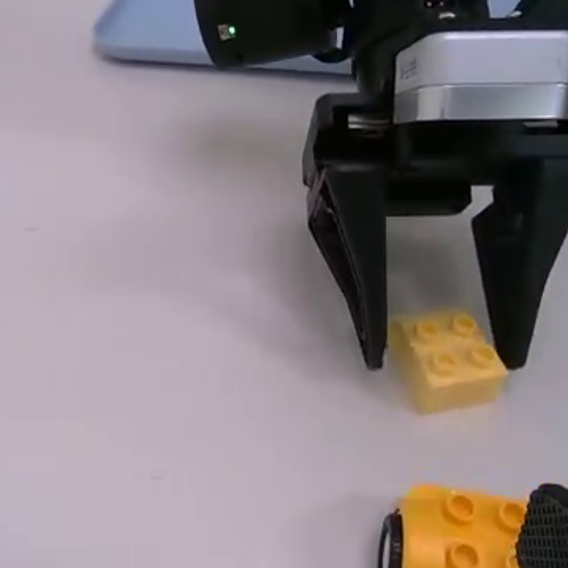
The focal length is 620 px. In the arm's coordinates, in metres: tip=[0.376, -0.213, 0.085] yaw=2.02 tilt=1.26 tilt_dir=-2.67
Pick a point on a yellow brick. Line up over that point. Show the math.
Yellow brick: at (450, 364)
Going straight down, the gripper lands: below the picture
Error right in the picture: about 0.080 m
Error up in the picture: about 0.109 m
Picture right, in the arm's axes = (cos(yaw), sin(yaw)) = (cos(2.02), sin(2.02)) = (-0.434, 0.901)
Picture up, in the arm's axes = (-sin(yaw), cos(yaw)) = (-0.901, -0.434)
Move = error right * picture right + error up * picture up = 0.080 * (-0.434, 0.901) + 0.109 * (-0.901, -0.434) = (-0.133, 0.025) m
New position = tip + move = (0.376, -0.213) + (-0.133, 0.025) = (0.243, -0.188) m
Length of the move = sqrt((-0.133)^2 + 0.025^2) = 0.135 m
Already lined up (within 0.02 m)? 0.135 >= 0.02, so no
